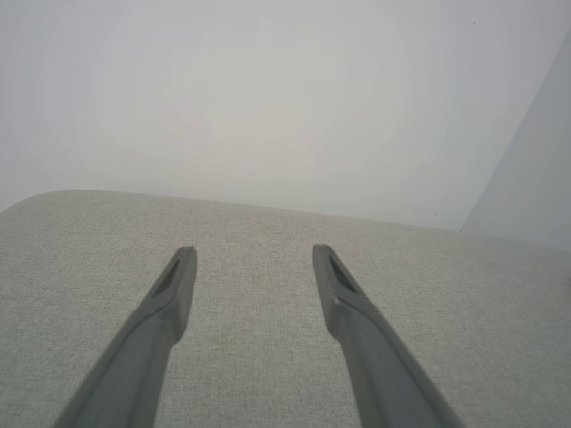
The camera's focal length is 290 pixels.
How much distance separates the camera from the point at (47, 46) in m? 0.485
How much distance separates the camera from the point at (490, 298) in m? 0.378
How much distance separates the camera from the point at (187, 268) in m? 0.090
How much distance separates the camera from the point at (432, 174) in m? 0.748
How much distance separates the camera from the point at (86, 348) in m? 0.213
